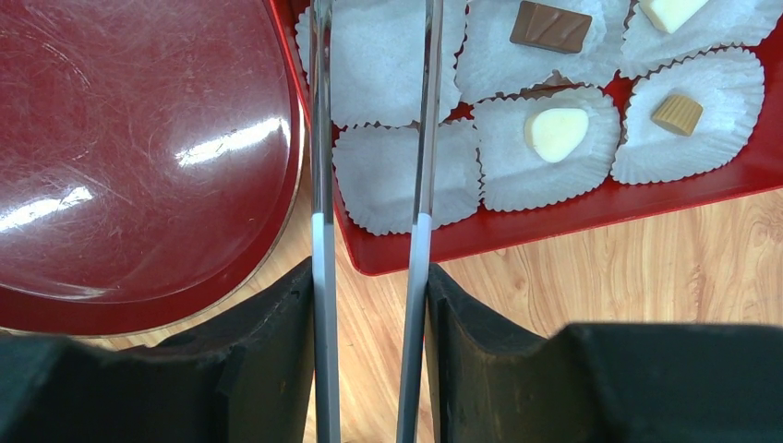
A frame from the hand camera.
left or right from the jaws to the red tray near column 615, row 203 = right
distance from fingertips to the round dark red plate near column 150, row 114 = 16.7 cm
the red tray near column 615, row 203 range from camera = 22.5 cm
